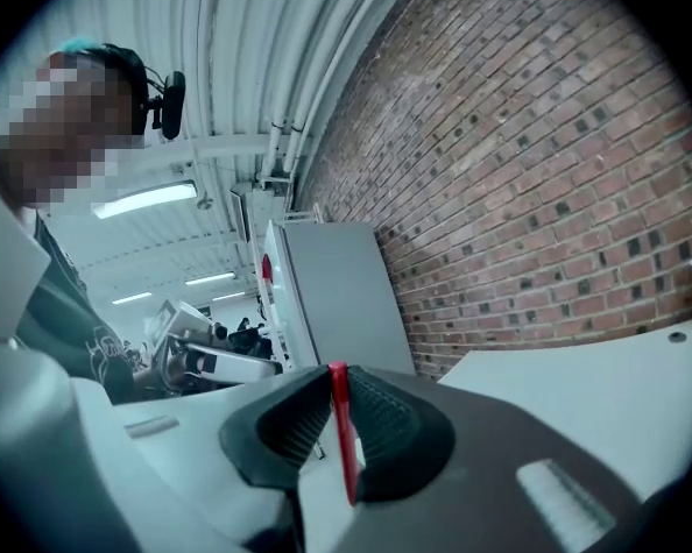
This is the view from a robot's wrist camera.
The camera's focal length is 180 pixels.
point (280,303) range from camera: 2.7 feet
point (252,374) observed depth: 0.5 feet
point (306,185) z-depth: 6.2 feet
